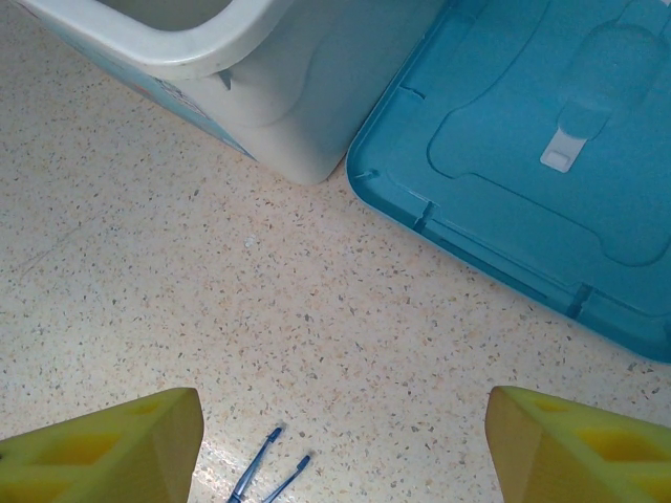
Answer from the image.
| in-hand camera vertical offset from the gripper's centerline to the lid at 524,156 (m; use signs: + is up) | +0.012 |
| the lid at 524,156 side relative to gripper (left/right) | right |
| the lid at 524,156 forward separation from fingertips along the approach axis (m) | 0.203 |
